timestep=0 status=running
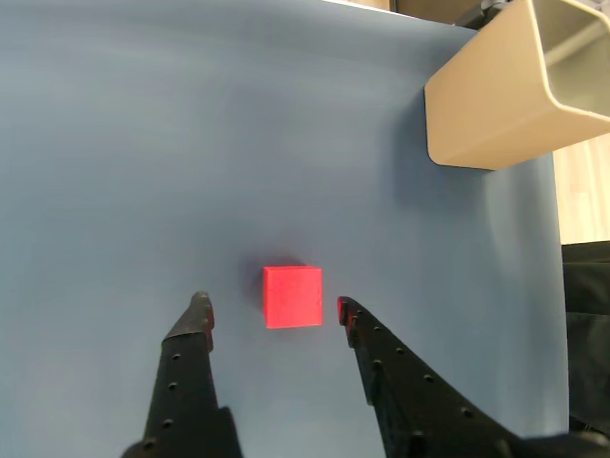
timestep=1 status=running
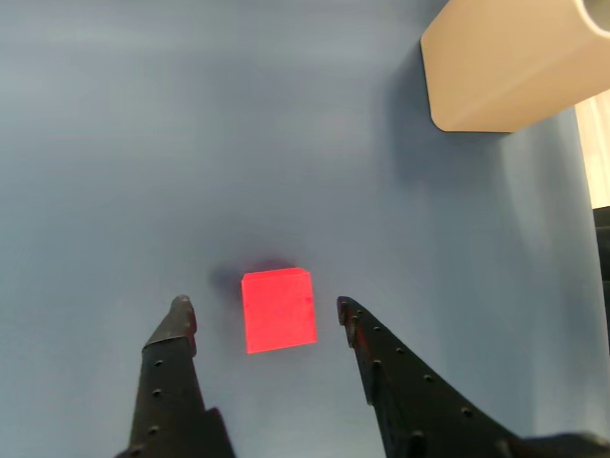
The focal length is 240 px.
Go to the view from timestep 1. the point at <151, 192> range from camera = 15.5 centimetres
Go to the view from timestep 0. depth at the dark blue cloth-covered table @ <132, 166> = 16.9 centimetres
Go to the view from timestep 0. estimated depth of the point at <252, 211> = 18.8 centimetres
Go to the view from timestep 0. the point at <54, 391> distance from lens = 14.5 centimetres
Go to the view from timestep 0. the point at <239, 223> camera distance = 18.5 centimetres
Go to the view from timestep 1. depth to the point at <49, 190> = 14.4 centimetres
